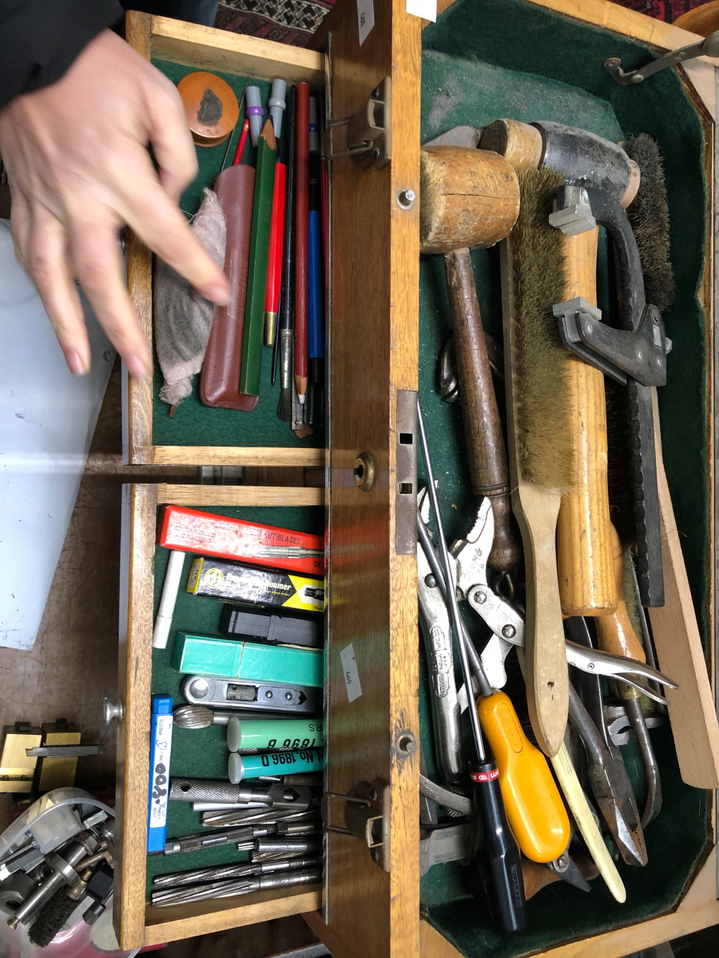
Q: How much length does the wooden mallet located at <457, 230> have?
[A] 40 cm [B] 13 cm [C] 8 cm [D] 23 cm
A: D
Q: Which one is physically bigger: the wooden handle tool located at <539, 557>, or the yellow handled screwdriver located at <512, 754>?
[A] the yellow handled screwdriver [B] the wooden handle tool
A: B
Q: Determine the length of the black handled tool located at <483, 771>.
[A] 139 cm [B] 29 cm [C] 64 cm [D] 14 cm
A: B
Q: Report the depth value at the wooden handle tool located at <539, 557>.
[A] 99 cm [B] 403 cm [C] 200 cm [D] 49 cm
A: D
